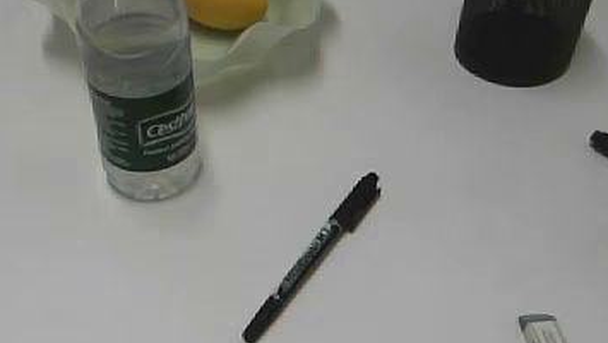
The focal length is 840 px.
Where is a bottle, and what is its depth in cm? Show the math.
Pixel: (132, 14)
Edges: (83, 59), (189, 49)
Size in pixels = √((189 − 83)² + (59 − 49)²) = 106 px
Physical size ≈ 5.6 cm
Distance = focal length × physical size / size in pixels = 840 × 5.6 / 106 = 44.4 cm
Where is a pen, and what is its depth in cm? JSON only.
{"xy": [363, 194], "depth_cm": 49.3}
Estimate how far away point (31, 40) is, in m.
0.62
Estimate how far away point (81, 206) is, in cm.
50.6
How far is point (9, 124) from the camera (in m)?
0.56
